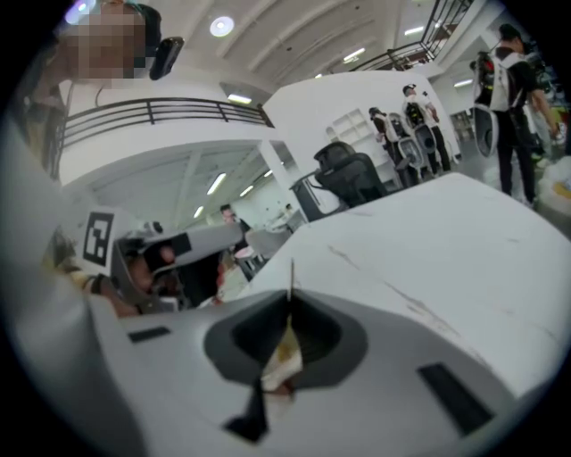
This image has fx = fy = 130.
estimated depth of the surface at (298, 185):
243 cm
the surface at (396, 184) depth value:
243 cm
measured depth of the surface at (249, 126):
249 cm
